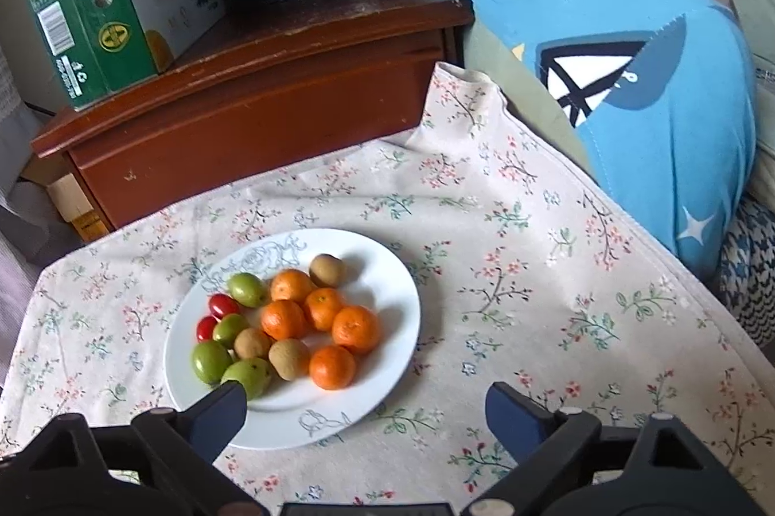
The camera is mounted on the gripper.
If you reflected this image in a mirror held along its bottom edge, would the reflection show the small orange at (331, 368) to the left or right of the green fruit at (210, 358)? Right.
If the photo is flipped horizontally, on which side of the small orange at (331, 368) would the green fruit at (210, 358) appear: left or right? Right.
